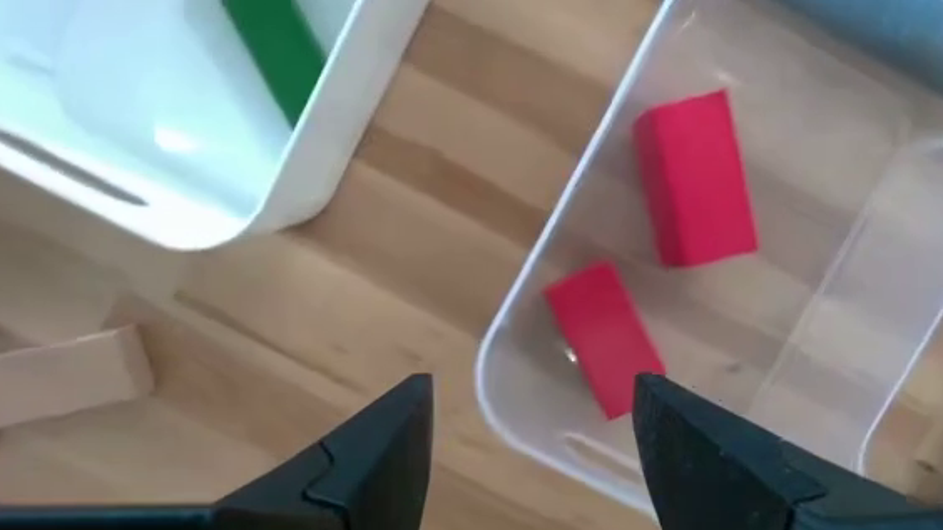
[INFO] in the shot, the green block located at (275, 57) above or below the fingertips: above
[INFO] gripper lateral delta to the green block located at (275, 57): left: 94 millimetres
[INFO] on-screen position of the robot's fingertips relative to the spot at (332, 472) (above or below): above
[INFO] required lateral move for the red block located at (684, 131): right
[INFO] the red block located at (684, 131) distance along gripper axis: 111 millimetres
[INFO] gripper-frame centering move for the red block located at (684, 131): right: 61 millimetres, up: 45 millimetres
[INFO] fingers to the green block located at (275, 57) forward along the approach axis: 134 millimetres
